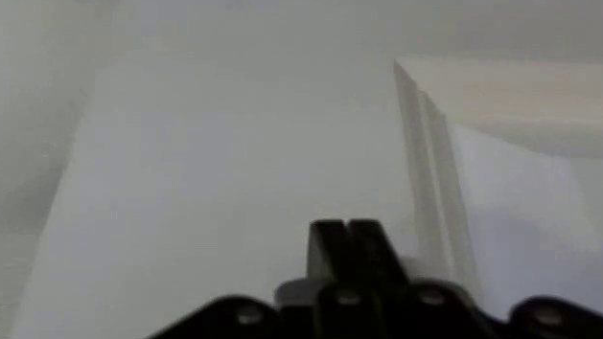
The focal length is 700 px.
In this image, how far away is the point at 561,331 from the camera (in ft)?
0.397

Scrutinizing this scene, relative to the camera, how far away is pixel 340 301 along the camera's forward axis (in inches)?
5.01

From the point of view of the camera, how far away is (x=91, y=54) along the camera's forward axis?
0.678 metres

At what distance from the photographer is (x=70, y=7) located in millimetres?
759

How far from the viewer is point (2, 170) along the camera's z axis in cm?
56.3

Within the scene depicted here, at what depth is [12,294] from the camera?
1.506ft

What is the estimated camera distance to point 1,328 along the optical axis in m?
0.438

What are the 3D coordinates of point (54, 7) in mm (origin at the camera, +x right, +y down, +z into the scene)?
(-275, -181, 768)

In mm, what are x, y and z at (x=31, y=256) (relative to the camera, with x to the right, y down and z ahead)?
(-193, 62, 483)

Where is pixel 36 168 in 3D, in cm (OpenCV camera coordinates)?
(-21.7, -0.2, 55.7)

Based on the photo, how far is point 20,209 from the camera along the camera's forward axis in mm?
522

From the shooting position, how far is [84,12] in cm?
74.5
